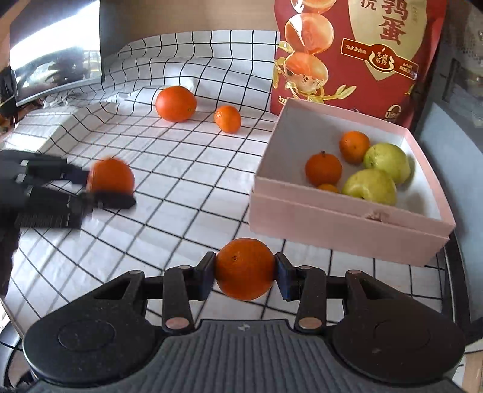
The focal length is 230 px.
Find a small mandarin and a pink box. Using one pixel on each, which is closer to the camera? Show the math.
Small mandarin: pixel (228, 118), depth ≈ 32.6 cm
Pink box: pixel (331, 224), depth ≈ 17.9 cm
Depths: 17.9 < 32.6
Closer to the camera: pink box
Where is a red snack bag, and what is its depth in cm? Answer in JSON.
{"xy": [356, 54], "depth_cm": 23.6}
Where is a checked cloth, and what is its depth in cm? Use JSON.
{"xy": [181, 169], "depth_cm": 28.8}
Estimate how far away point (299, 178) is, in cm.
27.1
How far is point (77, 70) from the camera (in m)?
0.366
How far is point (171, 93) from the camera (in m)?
0.344
